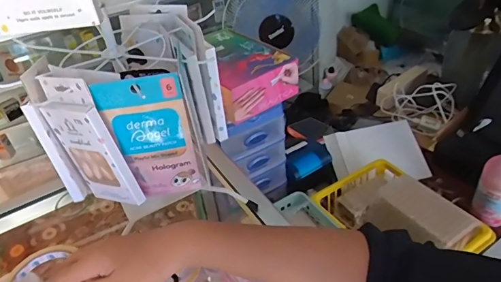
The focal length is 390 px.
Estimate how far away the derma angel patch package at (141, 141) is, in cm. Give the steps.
Endpoints: (132, 78), (160, 193)
Real size ≈ 11.9 cm
Apparent size = √((160 − 132)² + (193 − 78)²) = 118 px
Depth = focal length × real size ÷ apparent size = 390 × 11.9 ÷ 118 = 39.3 cm
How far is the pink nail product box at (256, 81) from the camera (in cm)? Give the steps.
Endpoints: (224, 28), (249, 118)
Real size ≈ 17.0 cm
Apparent size = √((249 − 224)² + (118 − 28)²) = 93 px
Depth = focal length × real size ÷ apparent size = 390 × 17.0 ÷ 93 = 71.3 cm
